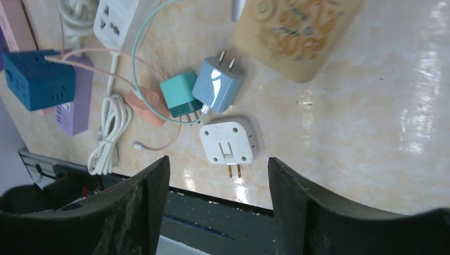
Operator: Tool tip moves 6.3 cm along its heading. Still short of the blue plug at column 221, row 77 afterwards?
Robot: yep
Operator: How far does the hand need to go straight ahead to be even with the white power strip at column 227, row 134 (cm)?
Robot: 8.4 cm
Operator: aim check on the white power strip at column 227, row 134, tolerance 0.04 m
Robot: nope
